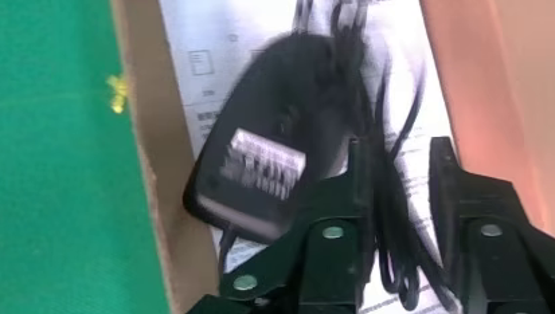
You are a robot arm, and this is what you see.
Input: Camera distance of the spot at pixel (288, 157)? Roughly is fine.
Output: roughly 25 centimeters
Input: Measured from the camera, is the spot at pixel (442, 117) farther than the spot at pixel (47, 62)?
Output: yes
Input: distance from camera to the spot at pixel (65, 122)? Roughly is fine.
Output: roughly 27 centimeters
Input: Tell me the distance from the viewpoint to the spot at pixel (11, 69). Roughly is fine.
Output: roughly 26 centimeters
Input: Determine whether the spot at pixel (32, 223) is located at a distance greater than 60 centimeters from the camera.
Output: no
